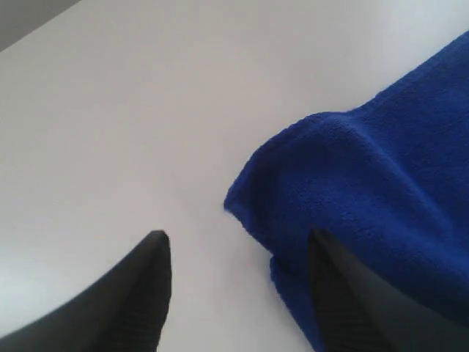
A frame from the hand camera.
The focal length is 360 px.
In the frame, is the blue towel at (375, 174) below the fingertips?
no
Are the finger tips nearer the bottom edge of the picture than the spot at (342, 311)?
no
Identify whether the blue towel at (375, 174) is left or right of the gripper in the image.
right
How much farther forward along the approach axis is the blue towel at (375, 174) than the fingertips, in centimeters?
7.1 cm
